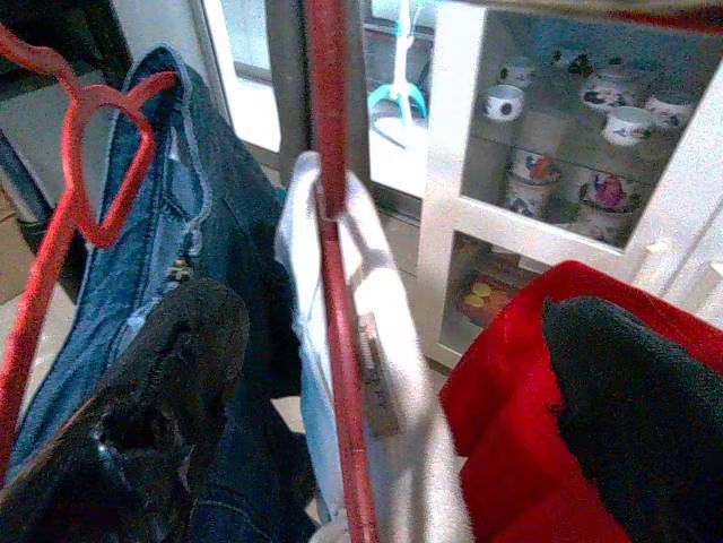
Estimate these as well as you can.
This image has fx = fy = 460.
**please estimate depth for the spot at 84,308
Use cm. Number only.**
26.0

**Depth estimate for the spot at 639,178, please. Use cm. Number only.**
60.1

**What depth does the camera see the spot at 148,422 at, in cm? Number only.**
6.1

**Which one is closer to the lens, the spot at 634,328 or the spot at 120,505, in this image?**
spot at 120,505

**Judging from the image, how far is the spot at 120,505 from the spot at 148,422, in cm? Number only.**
1.0

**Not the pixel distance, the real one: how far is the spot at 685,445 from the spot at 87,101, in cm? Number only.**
20.3

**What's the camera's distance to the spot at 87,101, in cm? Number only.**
17.1

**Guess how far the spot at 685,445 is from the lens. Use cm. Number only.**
6.4

